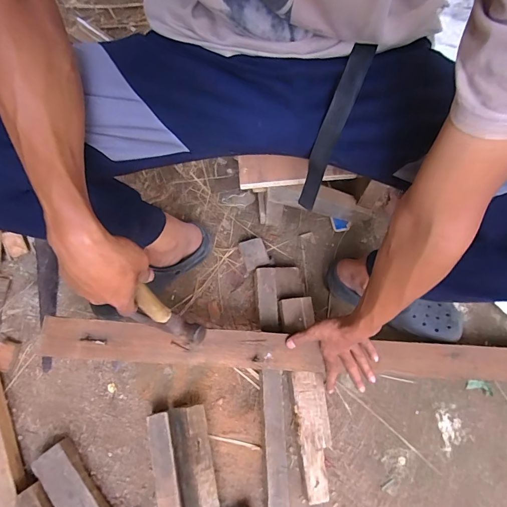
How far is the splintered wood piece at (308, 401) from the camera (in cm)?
65.7
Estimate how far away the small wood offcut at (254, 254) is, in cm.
77.4
